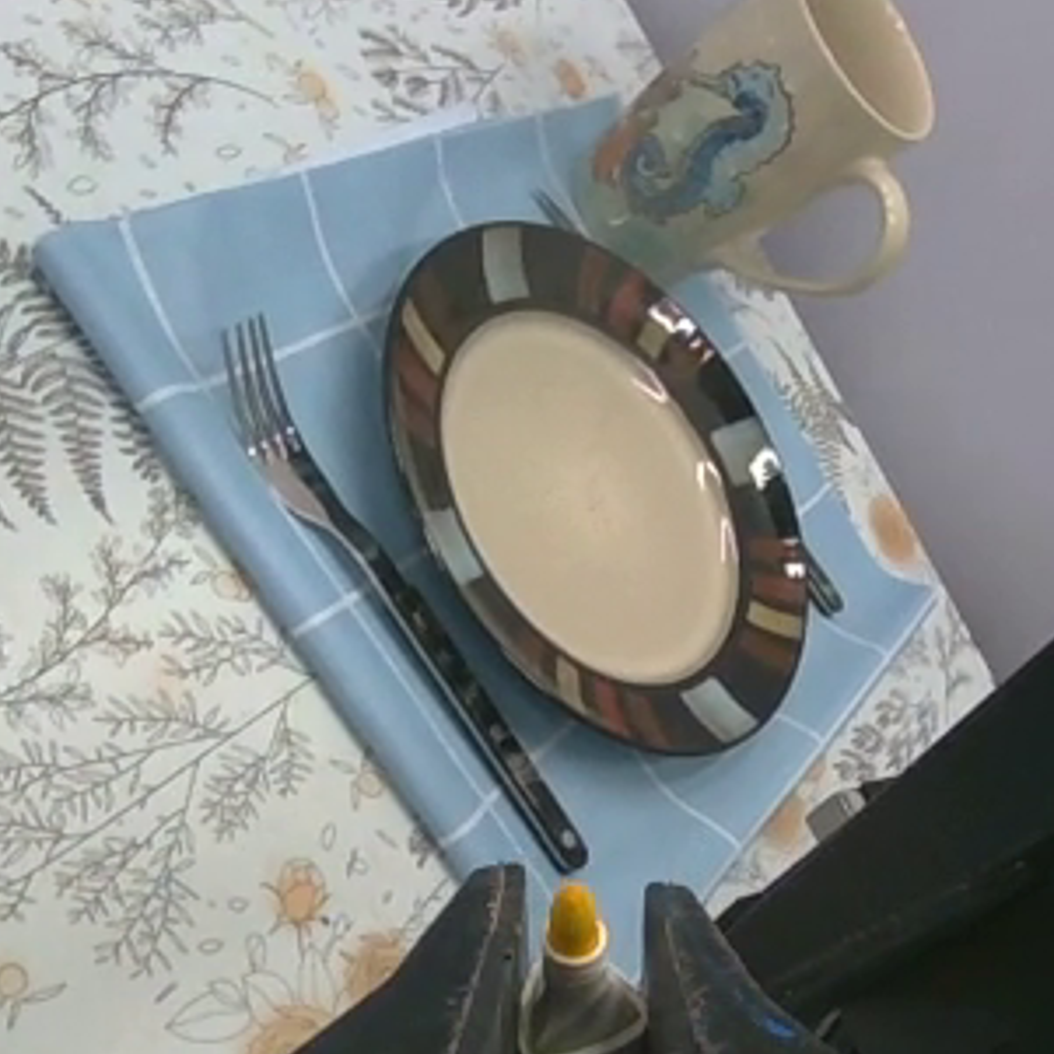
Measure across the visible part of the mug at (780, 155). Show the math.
True span ≈ 12.0 cm
Endpoints: (685, 60), (890, 265)
Apparent span = √((890 − 685)² + (265 − 60)²) = 290 px
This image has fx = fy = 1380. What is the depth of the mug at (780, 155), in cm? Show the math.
Distance from the camera = focal length × true span ÷ apparent span = 1380 × 12.0 ÷ 290 = 57.1 cm
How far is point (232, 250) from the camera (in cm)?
46.0
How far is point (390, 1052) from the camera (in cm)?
9.3
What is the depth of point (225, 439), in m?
0.434
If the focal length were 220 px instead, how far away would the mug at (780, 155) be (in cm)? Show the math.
Distance from the camera = focal length × true span ÷ apparent span = 220 × 12.0 ÷ 290 = 9.1 cm
